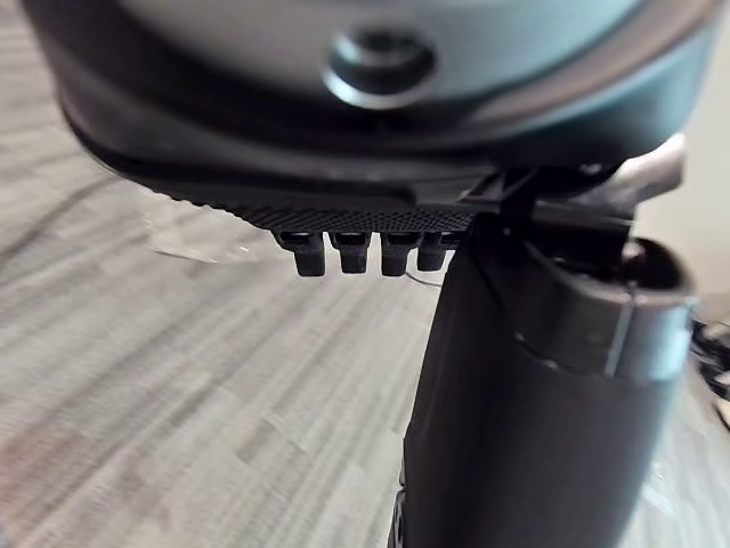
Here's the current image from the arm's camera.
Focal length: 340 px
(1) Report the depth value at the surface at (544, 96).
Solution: It's about 4.5 cm away.
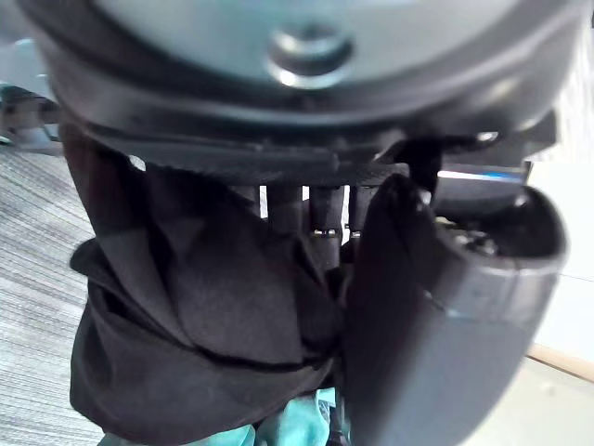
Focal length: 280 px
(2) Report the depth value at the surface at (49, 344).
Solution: It's about 55.5 cm away.
